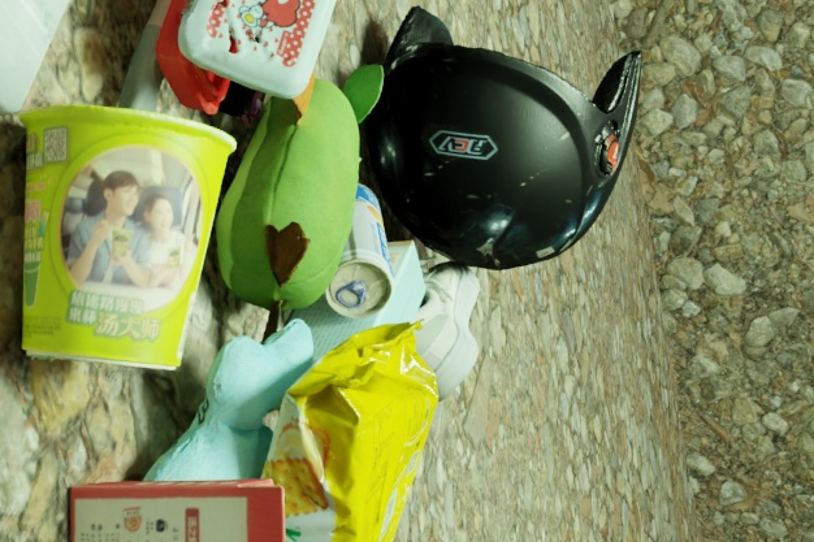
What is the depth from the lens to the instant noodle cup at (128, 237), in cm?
61.0
